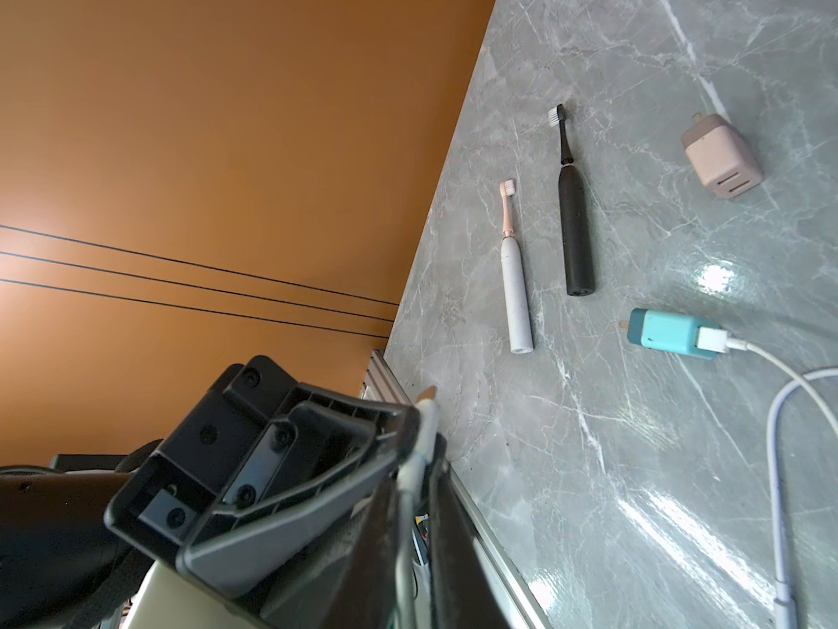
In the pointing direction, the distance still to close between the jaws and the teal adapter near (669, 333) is 6.9 inches.
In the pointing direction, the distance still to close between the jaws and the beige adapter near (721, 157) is 8.4 inches.
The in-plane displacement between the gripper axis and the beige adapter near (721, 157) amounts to 8.4 inches right and 1.7 inches up.
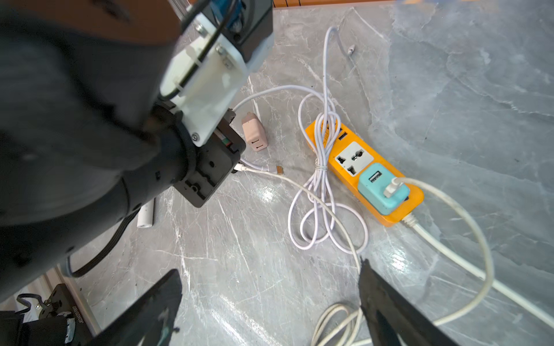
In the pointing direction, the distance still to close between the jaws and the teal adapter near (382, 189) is 3.7 inches.
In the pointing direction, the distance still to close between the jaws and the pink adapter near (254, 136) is 9.2 inches.
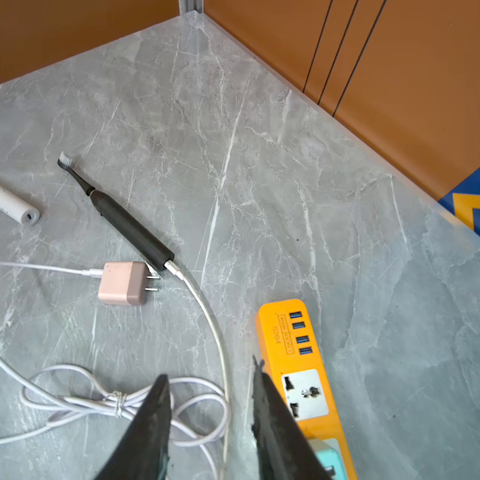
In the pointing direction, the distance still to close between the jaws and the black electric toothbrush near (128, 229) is 9.0 inches.
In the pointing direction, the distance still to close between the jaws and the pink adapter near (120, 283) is 6.7 inches.
